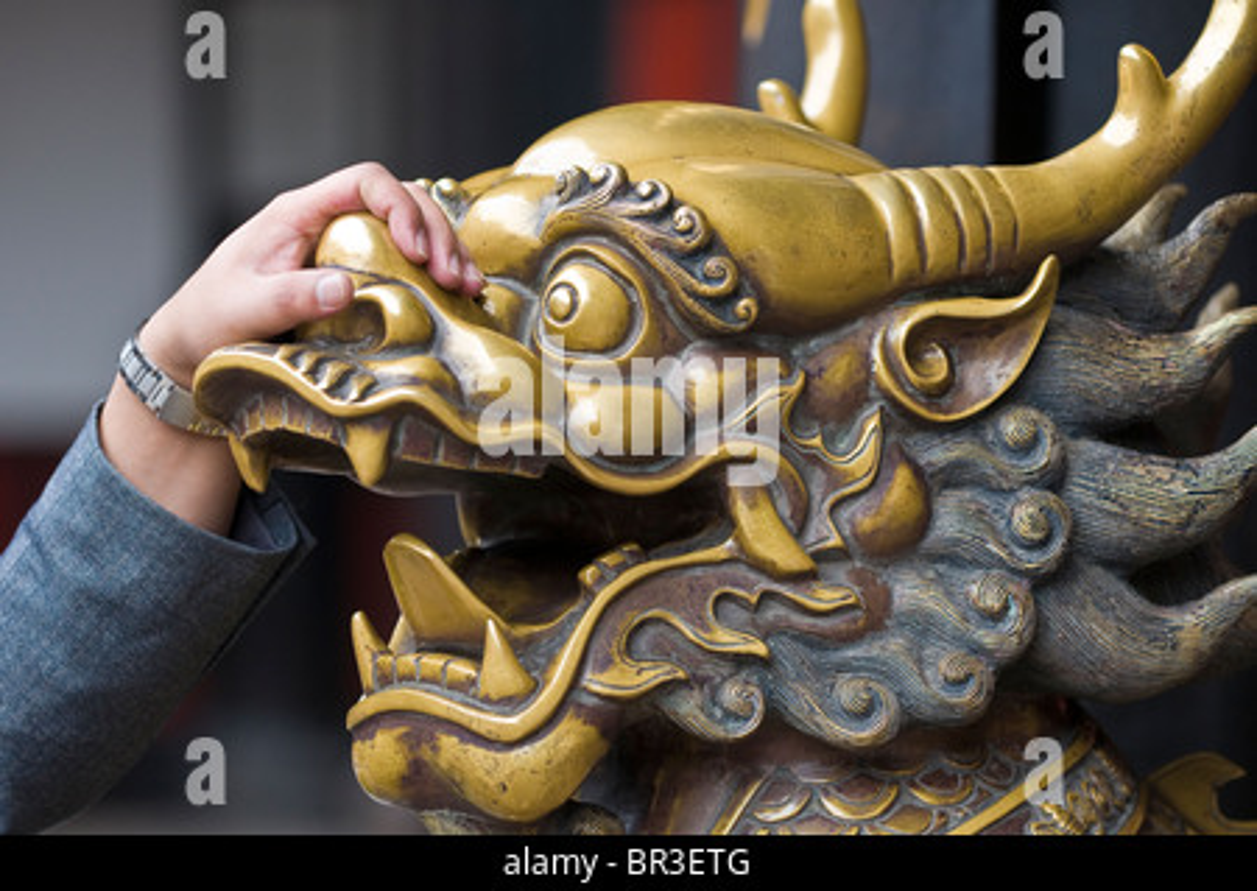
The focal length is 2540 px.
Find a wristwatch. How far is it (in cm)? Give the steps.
Position in the image: (163, 392)
Edges: (121, 356), (224, 434)
Apparent size = sqrt((224 - 121)^2 + (434 - 356)^2) = 129 px
Actual size ≈ 5.6 cm
Distance = focal length * actual size / apparent size = 2540 * 5.6 / 129 = 110.3 cm
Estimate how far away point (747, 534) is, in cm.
99.4
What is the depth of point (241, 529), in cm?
113.5
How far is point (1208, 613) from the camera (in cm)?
103.4
